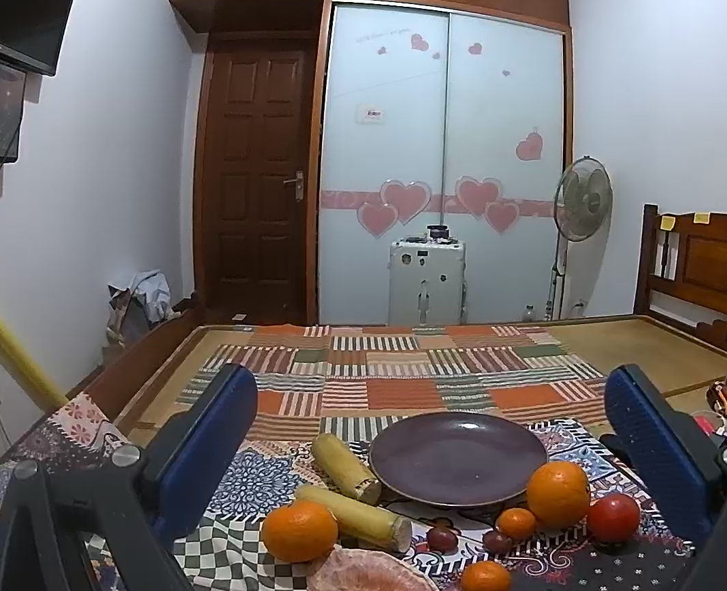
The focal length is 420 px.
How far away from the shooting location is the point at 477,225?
2.313m

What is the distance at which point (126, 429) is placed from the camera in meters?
0.783

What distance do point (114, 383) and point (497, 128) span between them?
7.367 ft

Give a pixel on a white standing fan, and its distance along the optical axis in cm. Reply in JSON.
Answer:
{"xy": [583, 201], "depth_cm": 178.8}

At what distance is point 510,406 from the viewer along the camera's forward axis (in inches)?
37.10

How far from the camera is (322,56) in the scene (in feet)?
6.713

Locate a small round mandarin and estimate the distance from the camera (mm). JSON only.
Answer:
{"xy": [486, 582], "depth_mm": 242}

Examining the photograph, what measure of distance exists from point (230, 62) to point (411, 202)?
1.724m

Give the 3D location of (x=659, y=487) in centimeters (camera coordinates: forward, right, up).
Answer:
(7.3, 6.7, -4.9)

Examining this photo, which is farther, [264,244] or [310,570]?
[264,244]

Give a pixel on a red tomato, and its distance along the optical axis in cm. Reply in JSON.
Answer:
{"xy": [613, 517], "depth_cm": 27.6}

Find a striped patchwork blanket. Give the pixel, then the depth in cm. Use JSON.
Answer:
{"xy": [431, 368], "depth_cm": 120.0}

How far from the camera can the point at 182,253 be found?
2.854 metres

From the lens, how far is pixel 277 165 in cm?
276.0

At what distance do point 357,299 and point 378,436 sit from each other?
6.289 ft

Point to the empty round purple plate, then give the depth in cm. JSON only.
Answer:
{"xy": [459, 459], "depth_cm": 44.2}

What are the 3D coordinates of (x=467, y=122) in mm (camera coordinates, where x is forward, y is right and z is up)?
(2185, 578, 984)

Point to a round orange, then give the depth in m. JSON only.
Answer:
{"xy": [299, 531], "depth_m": 0.287}

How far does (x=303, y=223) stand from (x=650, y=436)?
2859mm

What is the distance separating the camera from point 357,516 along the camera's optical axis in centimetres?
32.9

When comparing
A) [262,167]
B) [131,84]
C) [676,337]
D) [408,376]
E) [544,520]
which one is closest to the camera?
[544,520]

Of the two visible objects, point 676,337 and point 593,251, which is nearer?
point 676,337

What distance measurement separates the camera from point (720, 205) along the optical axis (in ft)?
3.676
